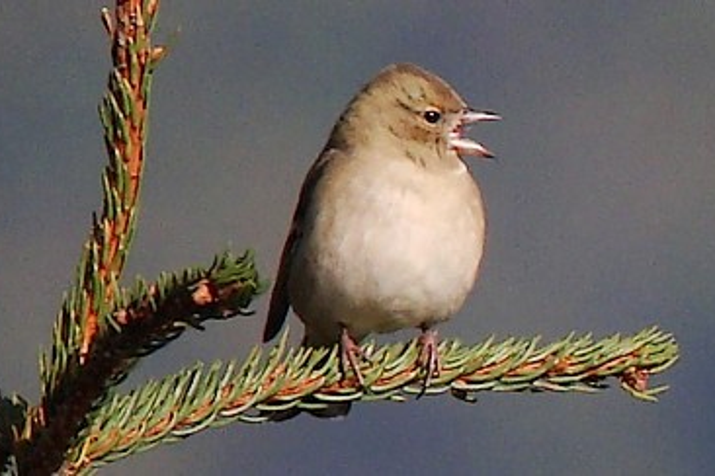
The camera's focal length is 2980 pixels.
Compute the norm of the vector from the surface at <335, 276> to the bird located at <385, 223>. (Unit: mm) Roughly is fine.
about 24 millimeters
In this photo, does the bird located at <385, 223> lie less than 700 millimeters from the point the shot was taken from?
no
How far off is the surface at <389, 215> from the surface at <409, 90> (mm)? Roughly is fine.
about 75 millimeters
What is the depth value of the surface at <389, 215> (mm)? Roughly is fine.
about 978 millimeters
